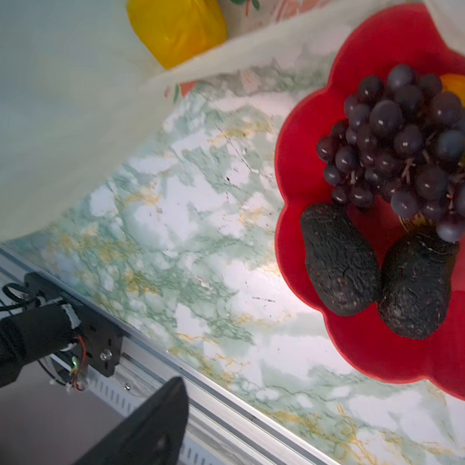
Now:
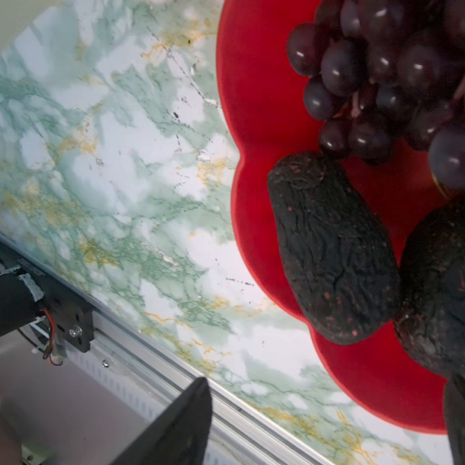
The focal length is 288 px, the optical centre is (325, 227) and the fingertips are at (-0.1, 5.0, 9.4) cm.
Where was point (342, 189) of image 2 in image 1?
[346, 223]
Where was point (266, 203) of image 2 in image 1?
[299, 232]
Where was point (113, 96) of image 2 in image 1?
[181, 165]
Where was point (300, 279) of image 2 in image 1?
[323, 273]
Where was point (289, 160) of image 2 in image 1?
[315, 207]
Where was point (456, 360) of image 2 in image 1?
[413, 319]
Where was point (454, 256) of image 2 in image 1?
[409, 259]
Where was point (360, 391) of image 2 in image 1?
[357, 358]
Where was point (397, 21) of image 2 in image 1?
[374, 144]
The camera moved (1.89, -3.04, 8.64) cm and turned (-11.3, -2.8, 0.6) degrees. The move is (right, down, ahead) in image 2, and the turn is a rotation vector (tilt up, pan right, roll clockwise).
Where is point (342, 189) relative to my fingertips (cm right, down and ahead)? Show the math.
Match in image 1: (346, 223)
Lens distortion: small, but non-square pixels can throw off triangulation
Depth: about 12.2 cm
Right of the camera = (x - centre x) * depth / focal length = (342 - 325) * 12.2 / 288 = 0.7 cm
Down from the camera = (y - centre y) * depth / focal length = (189 - 227) * 12.2 / 288 = -1.6 cm
Offset = (right, down, depth) - fingertips = (0.7, -1.6, 12.2) - (-0.1, 5.0, 9.4) = (0.8, -6.6, 2.8) cm
Would closing now pinch that exact spot? no
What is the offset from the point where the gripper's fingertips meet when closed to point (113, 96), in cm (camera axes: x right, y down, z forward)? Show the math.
Match in image 1: (181, 165)
Lens distortion: small
With the camera's turn undone = (181, 165) rotated by (11.3, 2.8, -0.6) degrees = (189, 106)
Parallax in x = 189 - 113 = 76 px
Pixels from centre = 189 - 325 = -136 px
Depth = (focal length * move right - pixels from centre * move ahead) / parallax = (288 * 1.89 - (-136) * 8.64) / 76 = (544.32 - (-1175.04)) / 76 = 1719.36 / 76 = 22.6 cm
Right of the camera: about -16.8 cm
Down from the camera: about -9.8 cm
Offset = (right, down, depth) - fingertips = (-16.8, -9.8, 22.6) - (-0.1, 5.0, 9.4) = (-16.7, -14.8, 13.2) cm
Would closing now pinch that exact spot? no
